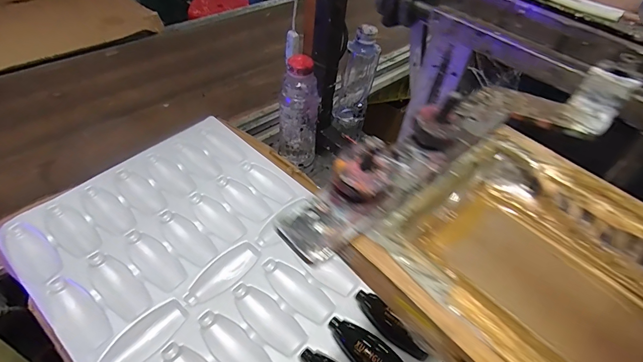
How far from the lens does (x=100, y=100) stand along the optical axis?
0.857 metres

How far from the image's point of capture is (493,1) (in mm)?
346

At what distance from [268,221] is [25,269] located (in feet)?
1.056

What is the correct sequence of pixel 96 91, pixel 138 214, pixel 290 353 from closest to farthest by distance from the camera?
1. pixel 290 353
2. pixel 138 214
3. pixel 96 91

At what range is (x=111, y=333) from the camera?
1.411 feet

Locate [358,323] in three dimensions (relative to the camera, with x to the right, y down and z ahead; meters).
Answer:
(0.045, 0.174, 0.452)

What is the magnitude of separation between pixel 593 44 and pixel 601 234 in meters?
0.179

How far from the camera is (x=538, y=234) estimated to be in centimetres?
22.8

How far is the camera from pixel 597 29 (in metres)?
0.304

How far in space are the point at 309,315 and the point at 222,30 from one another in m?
1.011

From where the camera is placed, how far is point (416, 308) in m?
0.170

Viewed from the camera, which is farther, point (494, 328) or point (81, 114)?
point (81, 114)

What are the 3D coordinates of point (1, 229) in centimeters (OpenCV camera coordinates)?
(-44.9, 6.8, 52.2)

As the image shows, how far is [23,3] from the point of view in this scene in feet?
3.821

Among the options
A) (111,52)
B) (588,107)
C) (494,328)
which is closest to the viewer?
(494,328)

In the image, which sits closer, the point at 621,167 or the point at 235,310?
the point at 621,167

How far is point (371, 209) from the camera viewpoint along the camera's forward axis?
0.197m

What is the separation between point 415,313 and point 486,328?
30mm

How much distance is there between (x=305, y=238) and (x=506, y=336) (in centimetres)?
9.8

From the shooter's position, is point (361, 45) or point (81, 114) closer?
point (361, 45)

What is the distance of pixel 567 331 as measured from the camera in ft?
0.633

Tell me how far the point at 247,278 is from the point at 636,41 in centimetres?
46.3

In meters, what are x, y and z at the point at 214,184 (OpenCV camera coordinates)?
(-0.171, 0.005, 0.592)
